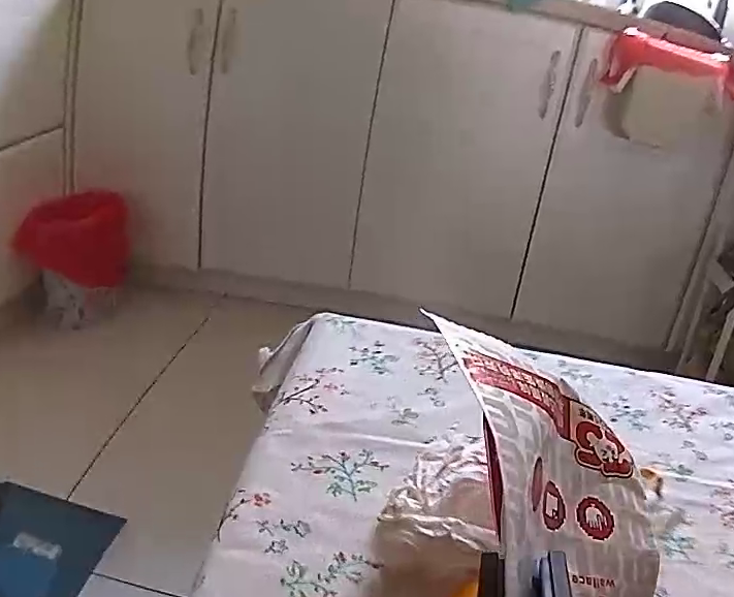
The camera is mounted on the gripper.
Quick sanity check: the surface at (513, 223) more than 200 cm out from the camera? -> No.
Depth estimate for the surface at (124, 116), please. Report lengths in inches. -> 54.6 in.
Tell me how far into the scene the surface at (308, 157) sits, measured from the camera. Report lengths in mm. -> 1361 mm.
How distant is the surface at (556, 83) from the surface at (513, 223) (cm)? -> 31.6 cm.
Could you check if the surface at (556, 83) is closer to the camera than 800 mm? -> No.
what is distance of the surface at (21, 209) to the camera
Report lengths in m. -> 1.306 m.
